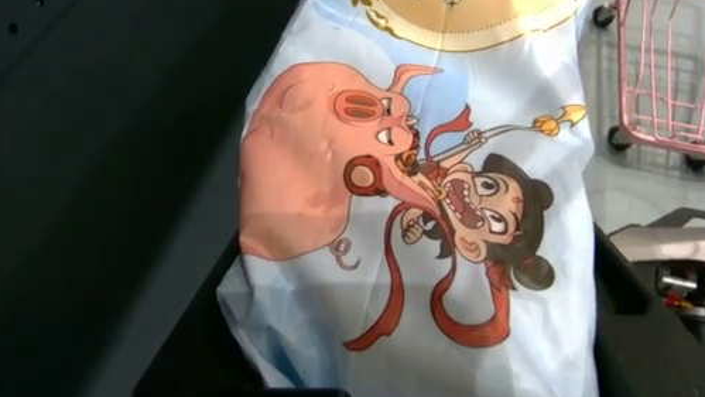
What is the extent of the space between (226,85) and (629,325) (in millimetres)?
231

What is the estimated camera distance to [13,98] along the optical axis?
0.274 metres

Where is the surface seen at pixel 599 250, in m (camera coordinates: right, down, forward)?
(0.053, 0.011, 0.097)

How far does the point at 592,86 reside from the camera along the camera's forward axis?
4.522 feet

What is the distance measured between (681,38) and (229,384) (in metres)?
1.824

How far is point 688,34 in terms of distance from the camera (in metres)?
1.449

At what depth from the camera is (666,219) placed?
0.937 m

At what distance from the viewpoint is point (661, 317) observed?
8.5cm

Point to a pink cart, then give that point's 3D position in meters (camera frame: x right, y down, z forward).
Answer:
(695, 62), at (1.077, -0.426, 1.397)

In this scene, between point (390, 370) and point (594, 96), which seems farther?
point (594, 96)

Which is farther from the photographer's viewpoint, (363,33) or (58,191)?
(58,191)

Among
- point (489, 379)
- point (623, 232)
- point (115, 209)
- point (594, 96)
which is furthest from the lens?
point (594, 96)

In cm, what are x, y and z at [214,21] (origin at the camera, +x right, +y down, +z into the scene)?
(-8.5, -10.9, 29.1)

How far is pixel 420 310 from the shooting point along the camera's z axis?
0.078m

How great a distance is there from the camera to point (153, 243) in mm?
215

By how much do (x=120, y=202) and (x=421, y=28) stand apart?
18.0 centimetres

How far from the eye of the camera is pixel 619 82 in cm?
135.9

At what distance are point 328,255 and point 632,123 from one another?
1.449 m
